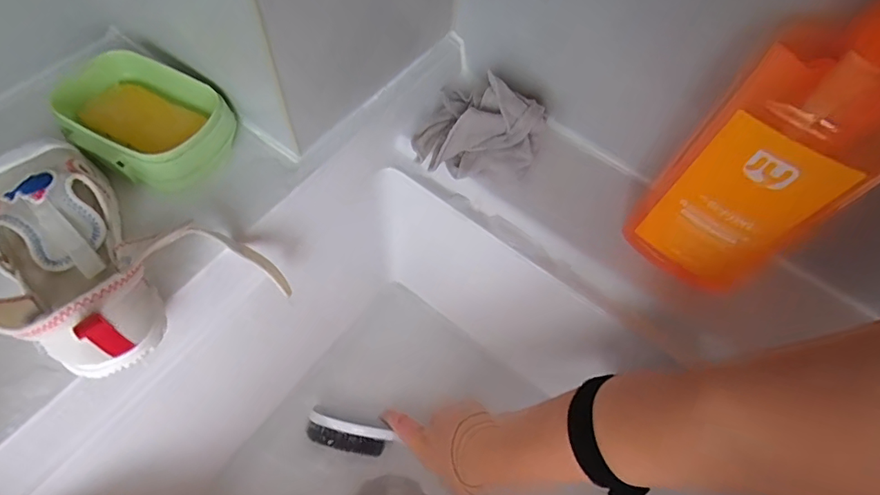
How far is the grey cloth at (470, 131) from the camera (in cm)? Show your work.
Edge pixels: (410, 140), (538, 140)
Physical size ≈ 11.1 cm
Size in the image = 538 - 410 = 128 px
Focal length ≈ 480 px
Distance from the camera = focal length · physical size / size in the image = 480 · 11.1 / 128 = 41.6 cm
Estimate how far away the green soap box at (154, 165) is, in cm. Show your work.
Edge pixels: (64, 80), (225, 159)
Physical size ≈ 13.5 cm
Size in the image = √((225 - 64)² + (159 - 80)²) = 179 px
Distance from the camera = focal length · physical size / size in the image = 480 · 13.5 / 179 = 36.2 cm
